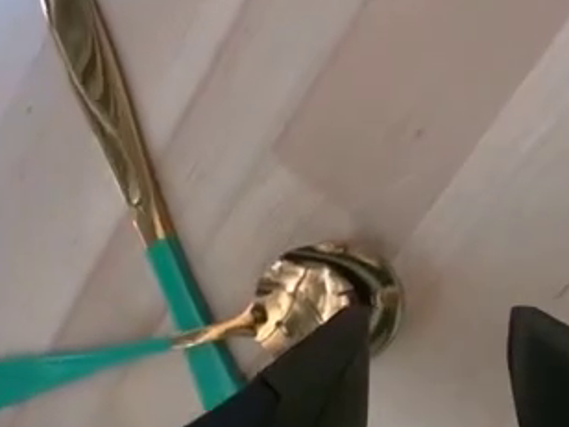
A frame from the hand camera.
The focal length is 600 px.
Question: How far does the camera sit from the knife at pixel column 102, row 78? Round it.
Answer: Roughly 0.20 metres.

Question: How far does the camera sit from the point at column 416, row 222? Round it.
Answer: Roughly 0.16 metres.

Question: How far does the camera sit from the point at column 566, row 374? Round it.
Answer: Roughly 0.07 metres.

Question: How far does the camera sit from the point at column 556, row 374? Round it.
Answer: Roughly 0.07 metres.

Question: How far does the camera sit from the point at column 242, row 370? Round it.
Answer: Roughly 0.18 metres.

